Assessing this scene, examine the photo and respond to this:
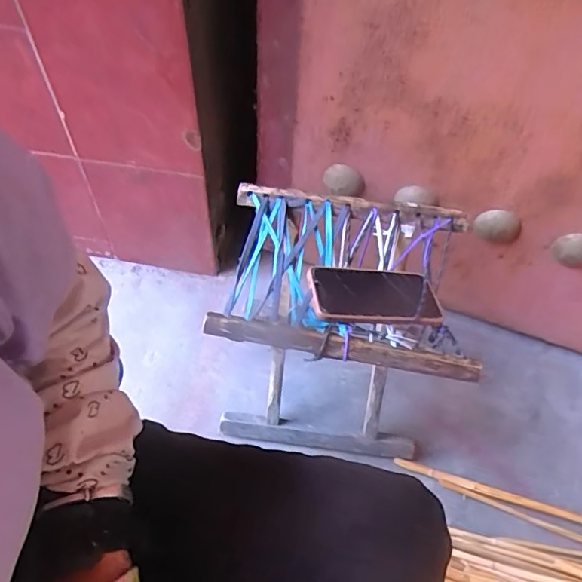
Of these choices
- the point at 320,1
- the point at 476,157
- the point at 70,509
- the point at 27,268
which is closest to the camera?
the point at 27,268

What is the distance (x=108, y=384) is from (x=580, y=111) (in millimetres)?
573

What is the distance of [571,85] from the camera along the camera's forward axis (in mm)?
556

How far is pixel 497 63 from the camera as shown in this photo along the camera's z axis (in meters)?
0.576

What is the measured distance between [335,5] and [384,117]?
0.489 feet

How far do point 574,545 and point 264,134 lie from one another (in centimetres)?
77.5

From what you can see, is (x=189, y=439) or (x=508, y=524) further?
(x=508, y=524)

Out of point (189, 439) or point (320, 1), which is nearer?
point (189, 439)

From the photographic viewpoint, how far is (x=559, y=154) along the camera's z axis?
0.626 m

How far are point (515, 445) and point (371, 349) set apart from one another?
17.53 inches

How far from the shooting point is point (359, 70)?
645mm

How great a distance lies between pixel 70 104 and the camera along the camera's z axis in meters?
0.719

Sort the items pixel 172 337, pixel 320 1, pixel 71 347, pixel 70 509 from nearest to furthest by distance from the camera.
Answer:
1. pixel 70 509
2. pixel 71 347
3. pixel 320 1
4. pixel 172 337

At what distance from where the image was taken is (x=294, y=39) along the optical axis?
0.656 meters

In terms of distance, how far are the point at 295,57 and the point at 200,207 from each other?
0.298 meters

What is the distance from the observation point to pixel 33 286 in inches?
10.86

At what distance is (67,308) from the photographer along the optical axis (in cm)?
33.9

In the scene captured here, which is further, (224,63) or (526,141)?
(224,63)

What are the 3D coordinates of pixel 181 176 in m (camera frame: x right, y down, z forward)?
(-0.173, -0.180, 0.800)

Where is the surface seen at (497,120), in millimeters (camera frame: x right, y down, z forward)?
(251, -208, 617)

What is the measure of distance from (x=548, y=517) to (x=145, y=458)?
2.174ft

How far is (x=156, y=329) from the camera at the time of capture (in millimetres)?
932

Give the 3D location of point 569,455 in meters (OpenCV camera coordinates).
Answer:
(0.463, 0.274, 0.842)
